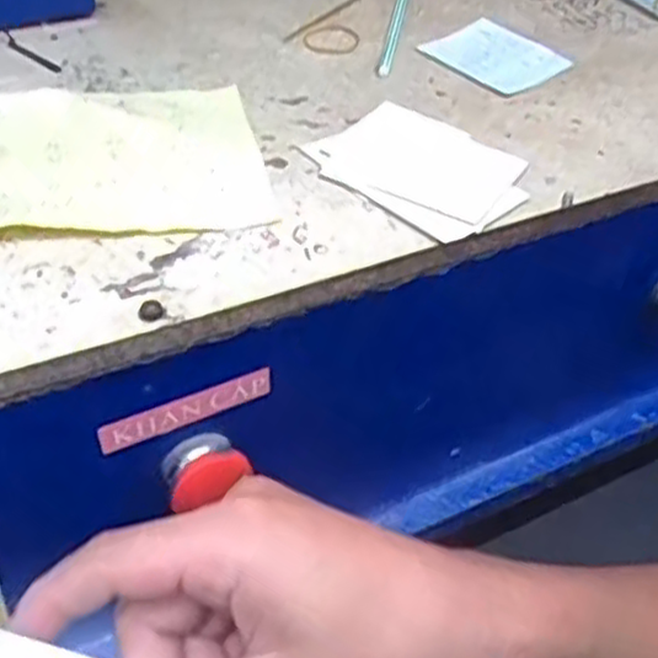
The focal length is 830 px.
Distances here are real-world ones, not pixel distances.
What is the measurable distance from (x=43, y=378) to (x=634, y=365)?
0.440 metres

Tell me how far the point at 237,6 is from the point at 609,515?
0.495 m

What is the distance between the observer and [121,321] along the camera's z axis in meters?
0.369

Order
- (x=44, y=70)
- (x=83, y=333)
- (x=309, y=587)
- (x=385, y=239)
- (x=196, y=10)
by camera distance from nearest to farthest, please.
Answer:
(x=309, y=587) < (x=83, y=333) < (x=385, y=239) < (x=44, y=70) < (x=196, y=10)

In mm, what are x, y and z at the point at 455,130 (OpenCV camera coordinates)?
(79, -123, 510)

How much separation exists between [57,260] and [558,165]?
291 mm

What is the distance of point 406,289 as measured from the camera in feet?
1.291

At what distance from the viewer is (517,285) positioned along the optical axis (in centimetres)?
45.1

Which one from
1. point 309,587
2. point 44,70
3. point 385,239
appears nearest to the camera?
point 309,587

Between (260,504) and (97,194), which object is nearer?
(260,504)

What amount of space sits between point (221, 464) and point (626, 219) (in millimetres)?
257

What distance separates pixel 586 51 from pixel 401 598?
1.594 ft

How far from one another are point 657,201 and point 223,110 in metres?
0.260

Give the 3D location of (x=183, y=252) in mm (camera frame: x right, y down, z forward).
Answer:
(-72, -38, 411)

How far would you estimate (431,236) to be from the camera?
1.425ft

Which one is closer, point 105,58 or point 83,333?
point 83,333

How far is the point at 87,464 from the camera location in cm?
36.9

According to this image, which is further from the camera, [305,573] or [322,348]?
[322,348]

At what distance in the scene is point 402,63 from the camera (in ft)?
1.879

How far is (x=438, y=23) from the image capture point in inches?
25.14

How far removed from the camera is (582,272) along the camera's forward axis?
481mm

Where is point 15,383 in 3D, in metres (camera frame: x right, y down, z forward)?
(-0.121, 0.021, 0.323)

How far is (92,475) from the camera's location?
376 mm
